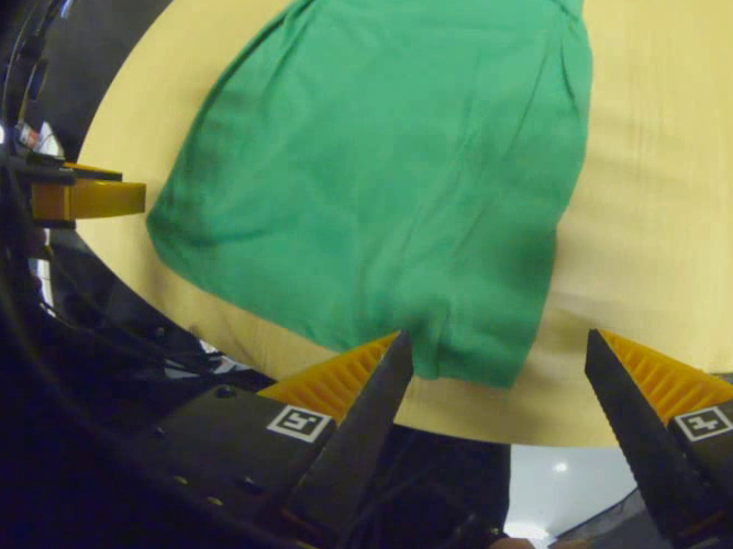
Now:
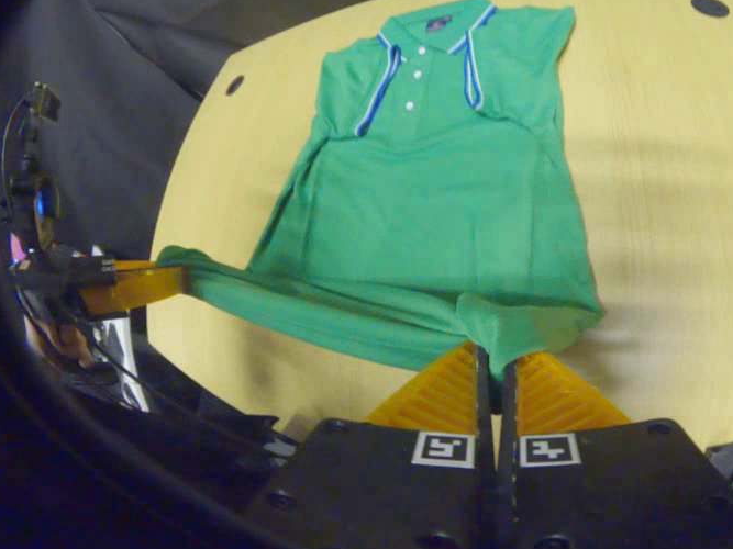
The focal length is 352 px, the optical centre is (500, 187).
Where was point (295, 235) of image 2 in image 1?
[270, 60]
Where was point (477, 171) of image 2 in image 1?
[492, 19]
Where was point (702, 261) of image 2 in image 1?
[707, 138]
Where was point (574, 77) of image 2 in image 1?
out of view
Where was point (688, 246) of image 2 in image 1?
[694, 120]
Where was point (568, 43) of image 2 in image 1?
out of view
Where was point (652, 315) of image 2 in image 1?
[655, 179]
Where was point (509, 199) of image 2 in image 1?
[522, 43]
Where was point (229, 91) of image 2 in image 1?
out of view
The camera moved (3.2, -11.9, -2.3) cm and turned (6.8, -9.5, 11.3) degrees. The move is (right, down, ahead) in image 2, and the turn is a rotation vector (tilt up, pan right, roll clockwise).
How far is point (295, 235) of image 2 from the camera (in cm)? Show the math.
Match in image 1: (270, 60)
Lens distortion: too large to triangulate
Depth by eye ≈ 33.3 cm
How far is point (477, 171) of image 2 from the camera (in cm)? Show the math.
Match in image 1: (492, 19)
Lens distortion: too large to triangulate
Depth by eye ≈ 32.0 cm
